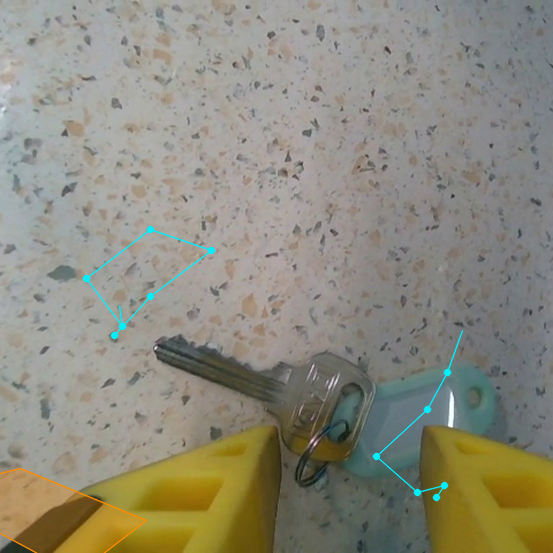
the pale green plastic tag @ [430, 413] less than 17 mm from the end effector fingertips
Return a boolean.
false

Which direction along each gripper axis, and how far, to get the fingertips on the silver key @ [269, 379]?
The silver key @ [269, 379] is 20 mm to the left, 3 mm up and 19 mm forward.

